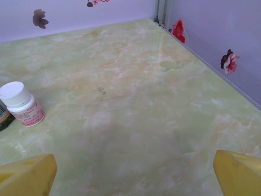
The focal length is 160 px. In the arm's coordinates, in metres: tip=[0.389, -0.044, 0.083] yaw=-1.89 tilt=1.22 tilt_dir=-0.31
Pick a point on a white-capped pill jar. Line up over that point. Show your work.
White-capped pill jar: at (20, 104)
Spot straight below the gripper: (135, 194)
Gap right in the picture ≈ -0.120 m
Gap up in the picture ≈ 0.074 m
Picture right, in the arm's axes = (cos(yaw), sin(yaw)) = (cos(-1.89), sin(-1.89)) = (-0.314, -0.949)
Picture up, in the arm's axes = (-sin(yaw), cos(yaw)) = (0.949, -0.314)
Move = gap right × picture right + gap up × picture up = -0.120 × (-0.314, -0.949) + 0.074 × (0.949, -0.314) = (0.108, 0.091) m
New position = tip + move = (0.389, -0.044) + (0.108, 0.091) = (0.497, 0.047) m
Length of the move = √(0.108² + 0.091²) = 0.141 m
Lined up before moving (within 0.02 m)? 0.141 ≥ 0.02, so no
